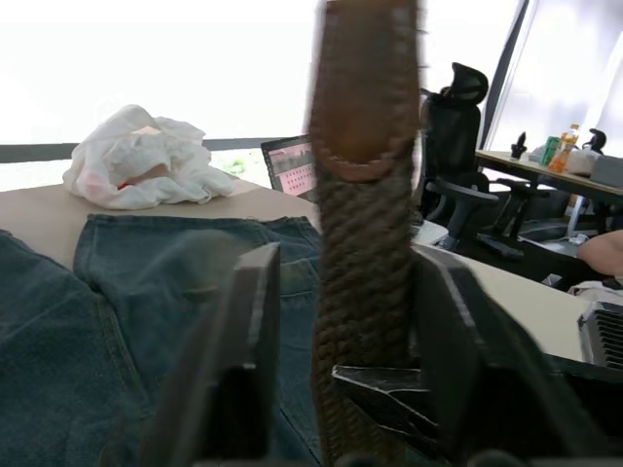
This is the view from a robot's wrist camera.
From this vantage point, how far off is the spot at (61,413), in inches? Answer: Approximately 8.3 inches
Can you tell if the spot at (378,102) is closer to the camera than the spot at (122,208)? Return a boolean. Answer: True
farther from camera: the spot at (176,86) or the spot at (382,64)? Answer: The spot at (176,86)
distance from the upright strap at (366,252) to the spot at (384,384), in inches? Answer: Approximately 1.3 inches
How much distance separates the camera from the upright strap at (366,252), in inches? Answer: Approximately 3.5 inches
